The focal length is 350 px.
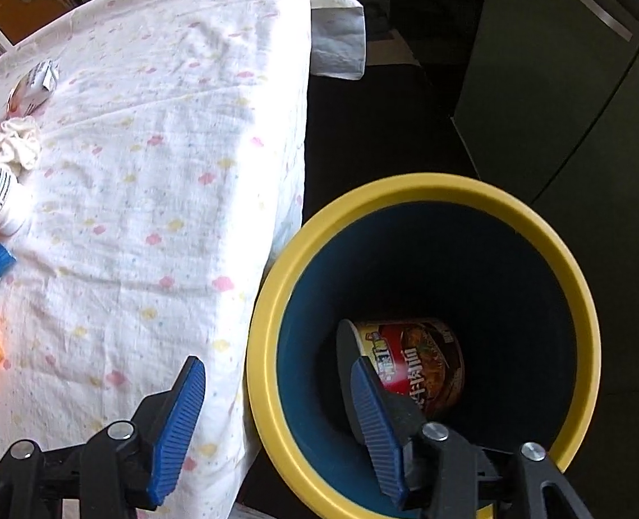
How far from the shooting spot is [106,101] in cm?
21.2

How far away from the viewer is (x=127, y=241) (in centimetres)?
16.6

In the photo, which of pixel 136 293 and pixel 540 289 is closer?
pixel 136 293

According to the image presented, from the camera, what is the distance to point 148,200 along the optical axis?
174 millimetres

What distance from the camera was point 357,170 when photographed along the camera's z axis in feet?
3.168

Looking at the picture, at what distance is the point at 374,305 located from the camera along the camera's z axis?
1.089 ft

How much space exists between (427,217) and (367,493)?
7.43 inches

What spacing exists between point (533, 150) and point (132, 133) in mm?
709

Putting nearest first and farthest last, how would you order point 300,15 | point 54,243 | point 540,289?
point 54,243
point 540,289
point 300,15

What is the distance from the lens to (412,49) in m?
1.096

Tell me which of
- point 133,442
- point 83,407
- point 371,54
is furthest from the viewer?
point 371,54

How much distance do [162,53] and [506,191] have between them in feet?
2.579

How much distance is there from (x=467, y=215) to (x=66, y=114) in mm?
329

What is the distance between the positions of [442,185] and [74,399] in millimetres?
257

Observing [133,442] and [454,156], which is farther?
[454,156]

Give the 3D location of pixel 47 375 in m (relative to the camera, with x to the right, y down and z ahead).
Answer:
(-0.152, 0.064, 0.141)

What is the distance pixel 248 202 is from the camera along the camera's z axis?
172 mm

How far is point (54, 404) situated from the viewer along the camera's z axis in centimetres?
13.5

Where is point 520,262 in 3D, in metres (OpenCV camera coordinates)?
(0.148, 0.000, 0.223)

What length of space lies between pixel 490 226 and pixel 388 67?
3.763 feet

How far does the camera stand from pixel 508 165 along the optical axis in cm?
71.1

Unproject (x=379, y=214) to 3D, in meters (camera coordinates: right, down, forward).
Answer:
(0.040, -0.030, 0.228)

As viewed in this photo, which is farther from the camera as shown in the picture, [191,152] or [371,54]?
[371,54]
